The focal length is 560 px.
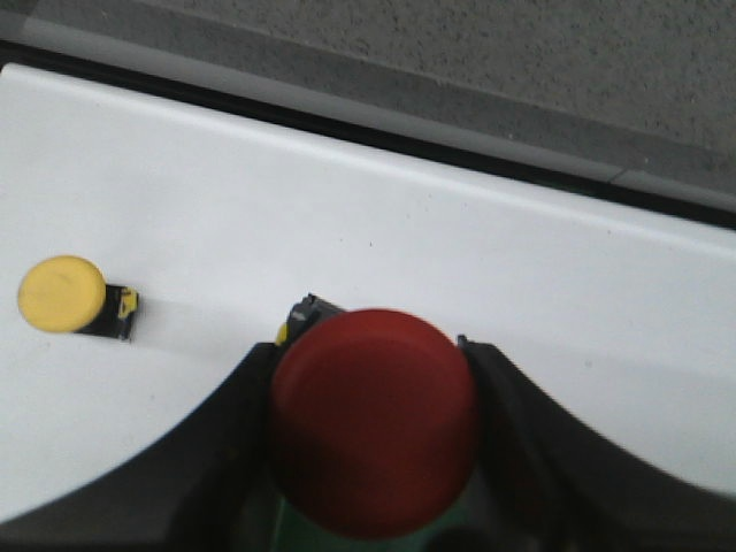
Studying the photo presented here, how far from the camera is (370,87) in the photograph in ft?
1.045

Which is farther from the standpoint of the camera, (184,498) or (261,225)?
(261,225)

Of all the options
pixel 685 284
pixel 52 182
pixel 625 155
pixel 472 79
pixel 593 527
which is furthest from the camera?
pixel 685 284

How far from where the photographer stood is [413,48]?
30.3 cm

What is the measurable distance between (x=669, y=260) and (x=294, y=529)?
330 millimetres

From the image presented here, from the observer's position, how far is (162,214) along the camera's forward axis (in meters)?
0.356

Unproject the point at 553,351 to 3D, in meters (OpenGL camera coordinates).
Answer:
(0.119, -0.065, -0.363)

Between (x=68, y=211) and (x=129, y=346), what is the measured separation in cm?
9.4

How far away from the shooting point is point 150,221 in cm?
35.4

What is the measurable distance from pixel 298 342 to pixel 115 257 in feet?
0.916

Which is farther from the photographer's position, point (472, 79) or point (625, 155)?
point (625, 155)

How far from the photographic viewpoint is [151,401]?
1.062 ft

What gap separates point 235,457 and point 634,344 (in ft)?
1.152

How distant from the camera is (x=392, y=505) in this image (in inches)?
3.70

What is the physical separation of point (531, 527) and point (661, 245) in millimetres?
365

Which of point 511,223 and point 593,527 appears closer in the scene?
point 593,527

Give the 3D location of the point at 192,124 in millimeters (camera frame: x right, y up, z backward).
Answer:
(-117, 84, -377)

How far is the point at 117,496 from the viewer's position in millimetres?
65

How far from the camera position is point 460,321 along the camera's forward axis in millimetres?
361

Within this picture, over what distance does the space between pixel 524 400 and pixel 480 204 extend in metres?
0.302

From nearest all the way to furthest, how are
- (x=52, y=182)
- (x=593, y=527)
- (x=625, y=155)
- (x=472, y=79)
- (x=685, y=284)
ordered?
(x=593, y=527), (x=472, y=79), (x=625, y=155), (x=52, y=182), (x=685, y=284)

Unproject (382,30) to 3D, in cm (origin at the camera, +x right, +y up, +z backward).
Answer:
(0.7, 11.8, -30.4)

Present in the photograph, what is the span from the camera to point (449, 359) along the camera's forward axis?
0.101m
